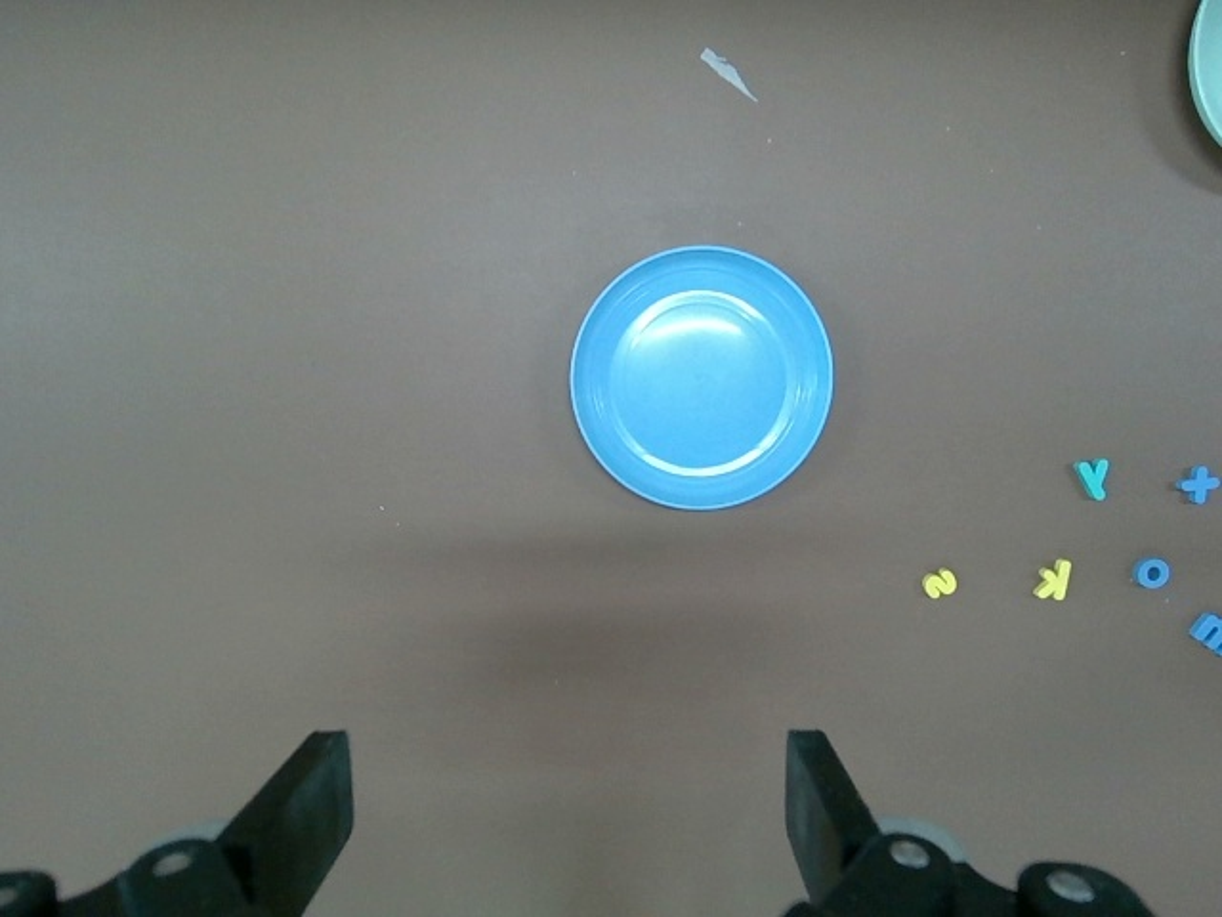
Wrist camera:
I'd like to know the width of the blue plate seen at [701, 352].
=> around 20 cm
